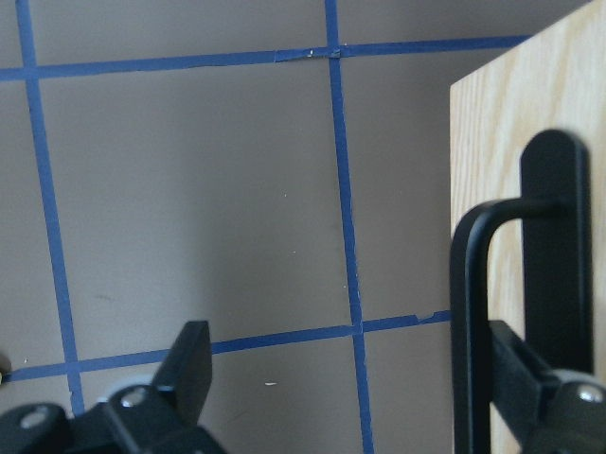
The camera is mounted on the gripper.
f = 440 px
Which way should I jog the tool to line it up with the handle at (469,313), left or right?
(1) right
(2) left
(1) right

